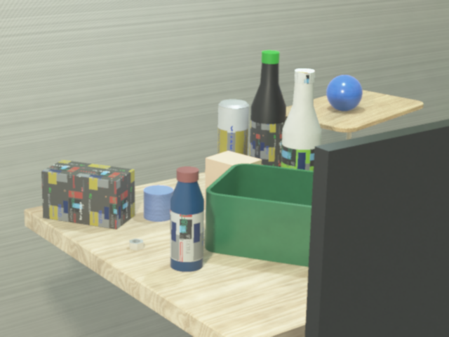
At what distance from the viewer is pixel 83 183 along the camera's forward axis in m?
1.463

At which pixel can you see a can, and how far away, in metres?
[233, 126], 1.674 metres

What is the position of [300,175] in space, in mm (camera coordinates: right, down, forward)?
(115, 11, 1480)

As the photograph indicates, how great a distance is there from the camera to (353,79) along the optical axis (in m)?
1.704

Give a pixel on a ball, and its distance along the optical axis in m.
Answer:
(344, 93), 1.690 m

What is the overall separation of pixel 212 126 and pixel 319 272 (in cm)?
123.2

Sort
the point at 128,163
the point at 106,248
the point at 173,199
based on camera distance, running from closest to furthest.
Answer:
the point at 173,199
the point at 106,248
the point at 128,163

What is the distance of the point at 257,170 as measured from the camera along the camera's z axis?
4.921 feet

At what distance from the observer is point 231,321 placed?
1181 mm

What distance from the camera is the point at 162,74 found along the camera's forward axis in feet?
6.776

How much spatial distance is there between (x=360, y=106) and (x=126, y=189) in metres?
0.508

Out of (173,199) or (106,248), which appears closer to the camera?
(173,199)

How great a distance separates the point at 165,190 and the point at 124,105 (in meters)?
0.557

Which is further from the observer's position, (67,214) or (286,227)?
(67,214)

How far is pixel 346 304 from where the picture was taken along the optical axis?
1.008m

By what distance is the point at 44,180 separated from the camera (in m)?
1.485

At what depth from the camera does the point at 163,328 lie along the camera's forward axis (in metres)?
2.248

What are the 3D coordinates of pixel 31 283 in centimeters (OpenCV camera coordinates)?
(-39.6, 23.5, 199.8)

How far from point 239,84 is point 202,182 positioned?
56.0 cm
